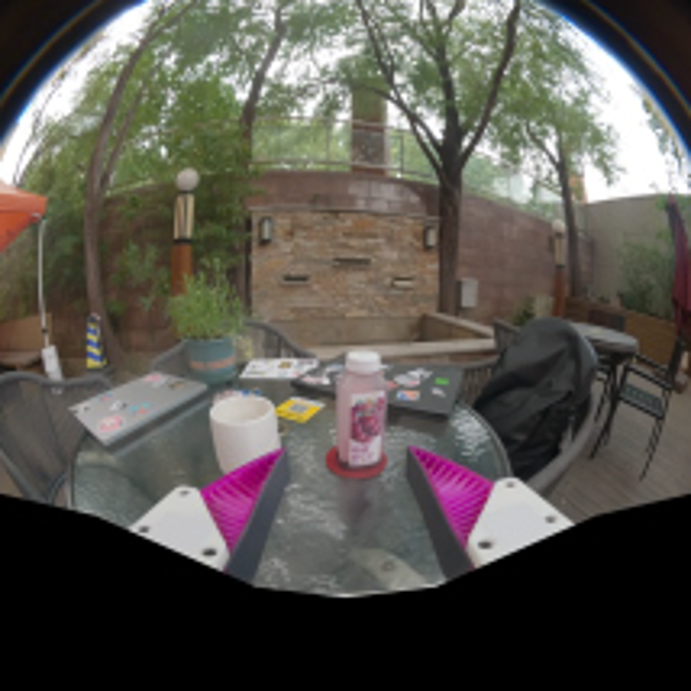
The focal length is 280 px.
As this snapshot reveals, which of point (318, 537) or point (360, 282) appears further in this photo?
point (360, 282)

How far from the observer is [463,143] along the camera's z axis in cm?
297.8

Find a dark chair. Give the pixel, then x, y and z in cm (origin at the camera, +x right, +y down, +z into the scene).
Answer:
(540,395), at (42.7, 11.2, 50.1)

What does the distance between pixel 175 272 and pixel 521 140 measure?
586.8 centimetres

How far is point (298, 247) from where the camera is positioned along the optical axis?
318.1 cm

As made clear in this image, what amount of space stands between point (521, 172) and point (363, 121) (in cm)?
303.7

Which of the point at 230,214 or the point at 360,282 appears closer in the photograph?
the point at 230,214

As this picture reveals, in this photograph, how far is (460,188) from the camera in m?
3.328

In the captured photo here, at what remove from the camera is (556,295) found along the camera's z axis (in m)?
3.622

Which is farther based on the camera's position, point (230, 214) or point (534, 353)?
point (230, 214)

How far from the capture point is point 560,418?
452mm

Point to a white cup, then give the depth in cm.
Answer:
[243,431], 29.3 cm

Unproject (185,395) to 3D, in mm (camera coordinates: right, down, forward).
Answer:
(-290, 92, 449)

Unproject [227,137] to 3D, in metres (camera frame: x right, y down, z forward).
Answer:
(-1.216, -2.126, 2.090)

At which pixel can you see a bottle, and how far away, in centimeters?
(363, 411), 31.9 centimeters

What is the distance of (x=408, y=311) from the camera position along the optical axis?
375.5 centimetres

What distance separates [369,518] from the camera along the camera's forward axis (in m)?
0.248

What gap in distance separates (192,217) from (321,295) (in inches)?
70.30

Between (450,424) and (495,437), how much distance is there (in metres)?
0.082

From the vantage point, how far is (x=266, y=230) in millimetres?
3001

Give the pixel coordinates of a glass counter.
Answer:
(179, 460)

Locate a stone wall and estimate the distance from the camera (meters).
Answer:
(347,247), 3.332 meters
